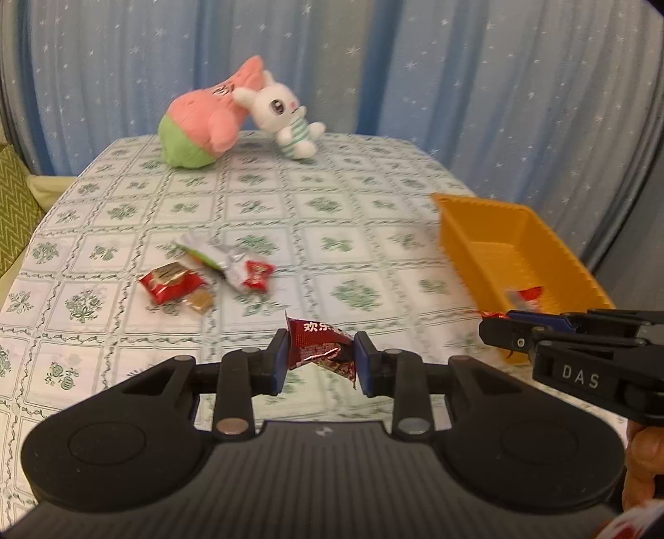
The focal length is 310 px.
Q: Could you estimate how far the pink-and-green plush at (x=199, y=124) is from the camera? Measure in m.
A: 0.437 metres
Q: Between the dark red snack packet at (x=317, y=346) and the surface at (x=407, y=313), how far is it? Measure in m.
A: 0.201 metres
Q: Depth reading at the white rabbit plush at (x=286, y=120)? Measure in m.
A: 0.519 metres
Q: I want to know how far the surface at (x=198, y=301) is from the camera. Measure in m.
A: 0.283 metres
